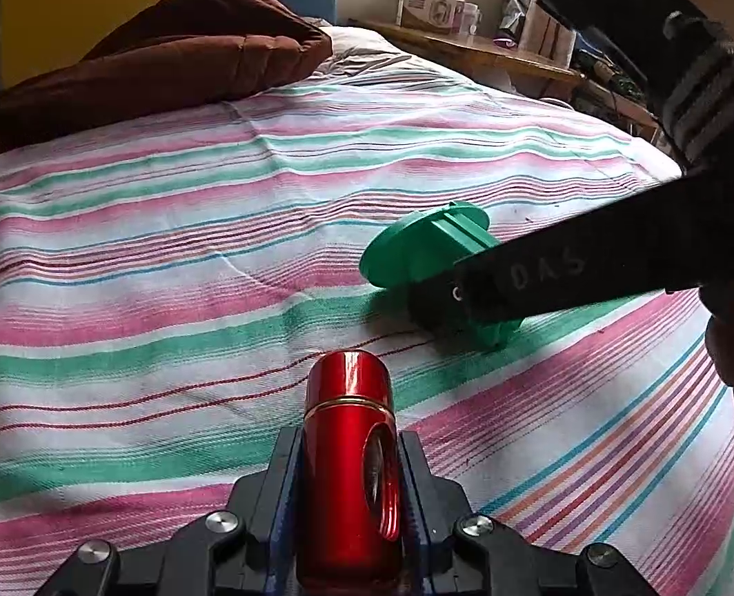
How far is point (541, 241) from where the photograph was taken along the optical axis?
86 millimetres

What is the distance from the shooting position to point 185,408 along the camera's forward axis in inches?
4.89

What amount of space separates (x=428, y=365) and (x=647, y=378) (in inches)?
4.42

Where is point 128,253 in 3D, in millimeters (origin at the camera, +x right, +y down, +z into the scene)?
(-114, -23, 180)

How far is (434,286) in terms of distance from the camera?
0.16 m

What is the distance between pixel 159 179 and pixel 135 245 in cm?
7.3

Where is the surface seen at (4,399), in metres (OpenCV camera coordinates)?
(-0.127, 0.033, 0.105)

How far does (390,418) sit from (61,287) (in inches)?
6.03

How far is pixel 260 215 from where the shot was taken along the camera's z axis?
21.8cm

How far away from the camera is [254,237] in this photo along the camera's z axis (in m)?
0.20

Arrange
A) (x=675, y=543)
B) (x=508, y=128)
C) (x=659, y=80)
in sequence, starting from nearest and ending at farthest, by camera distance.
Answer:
1. (x=659, y=80)
2. (x=675, y=543)
3. (x=508, y=128)

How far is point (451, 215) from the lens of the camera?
0.18 metres

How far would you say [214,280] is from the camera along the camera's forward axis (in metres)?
0.17

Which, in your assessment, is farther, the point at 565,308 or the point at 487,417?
the point at 487,417

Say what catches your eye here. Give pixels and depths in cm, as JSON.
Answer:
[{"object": "striped bed", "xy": [142, 278], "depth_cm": 16.9}, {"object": "red bottle", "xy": [347, 464], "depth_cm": 9.7}]

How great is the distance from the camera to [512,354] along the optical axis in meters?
0.17

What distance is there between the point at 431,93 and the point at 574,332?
41.0cm

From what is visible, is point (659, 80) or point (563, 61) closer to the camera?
point (659, 80)
